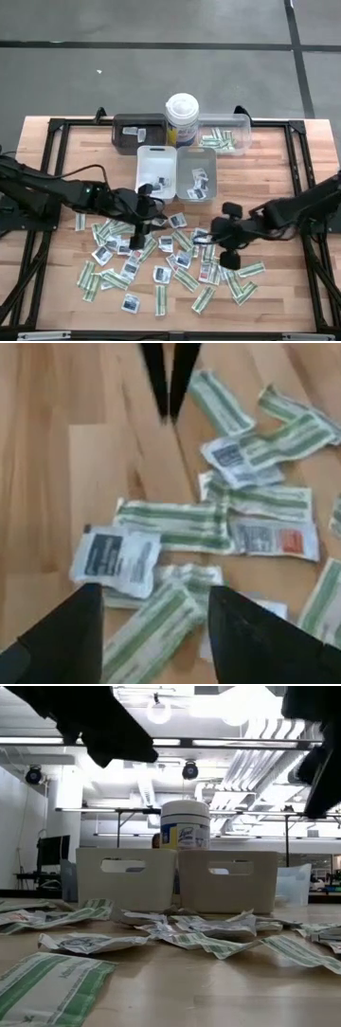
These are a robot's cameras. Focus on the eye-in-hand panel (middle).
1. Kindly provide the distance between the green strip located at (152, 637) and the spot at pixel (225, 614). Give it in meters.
Around 0.188 meters
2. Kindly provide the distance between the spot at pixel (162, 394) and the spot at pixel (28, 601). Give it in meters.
Around 0.152 meters
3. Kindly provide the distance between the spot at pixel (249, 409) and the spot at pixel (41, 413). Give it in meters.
Around 0.184 meters
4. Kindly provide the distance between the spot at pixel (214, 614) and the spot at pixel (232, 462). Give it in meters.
Around 0.278 meters
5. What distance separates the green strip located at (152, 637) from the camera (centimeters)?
Around 27.0 centimeters
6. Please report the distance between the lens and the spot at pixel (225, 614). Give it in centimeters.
Around 9.2 centimeters
